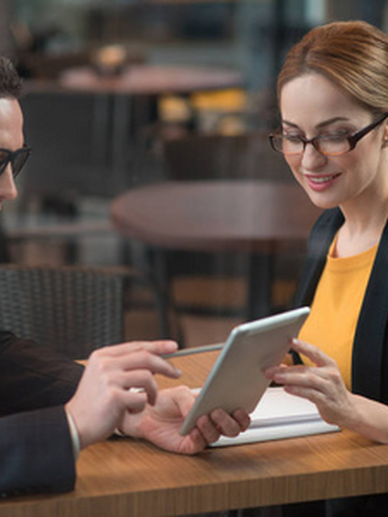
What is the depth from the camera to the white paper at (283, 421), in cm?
162.8
